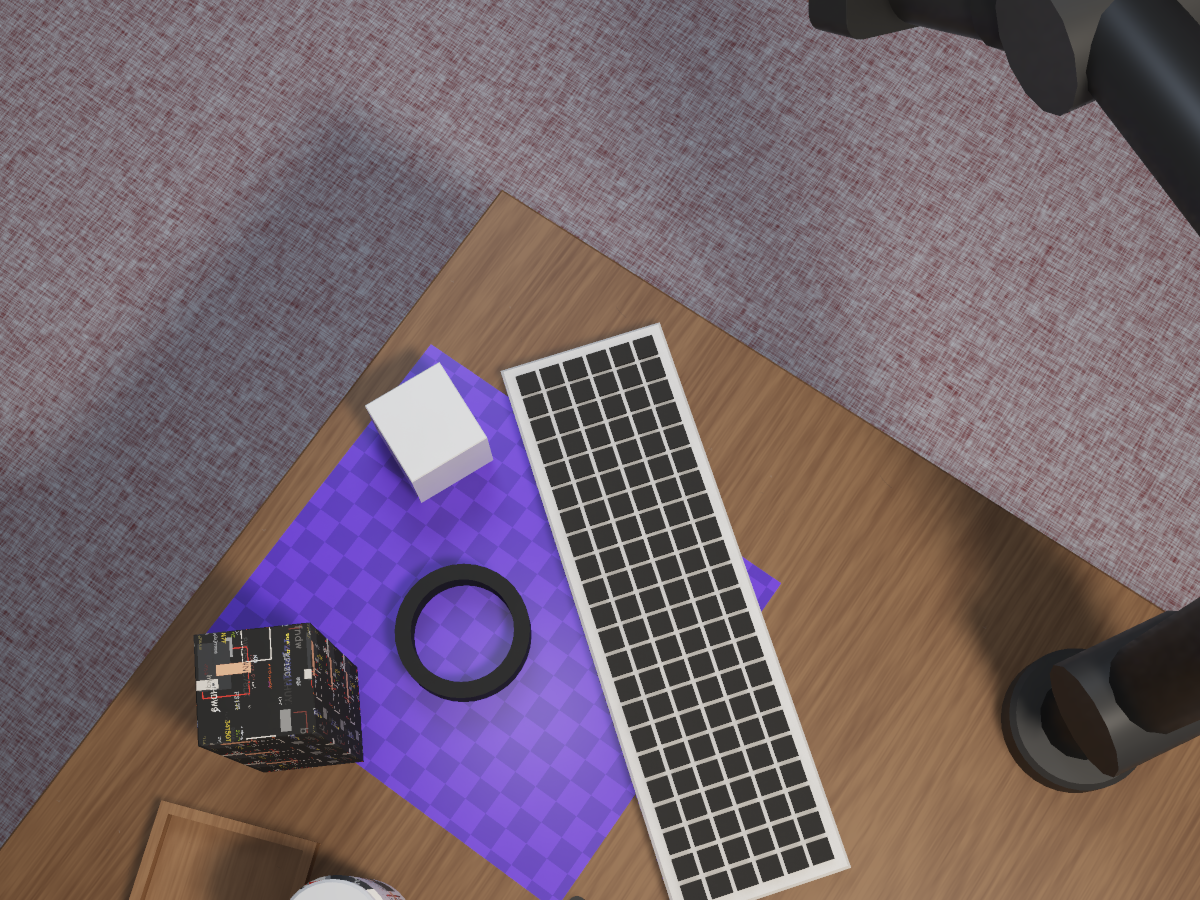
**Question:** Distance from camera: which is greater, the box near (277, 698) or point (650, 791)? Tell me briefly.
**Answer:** Point (650, 791).

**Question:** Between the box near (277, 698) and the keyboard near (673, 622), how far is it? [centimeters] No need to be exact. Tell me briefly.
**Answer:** Somewhere around 32 centimeters.

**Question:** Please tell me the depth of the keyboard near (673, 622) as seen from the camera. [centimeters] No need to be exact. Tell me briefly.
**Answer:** Roughly 122 centimeters from the viewpoint.

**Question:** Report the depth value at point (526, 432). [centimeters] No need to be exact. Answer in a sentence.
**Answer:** I'd say 127 centimeters.

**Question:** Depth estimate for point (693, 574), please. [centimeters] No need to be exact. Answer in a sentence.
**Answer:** That's 123 centimeters.

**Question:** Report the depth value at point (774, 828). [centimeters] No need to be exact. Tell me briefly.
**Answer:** About 118 centimeters.

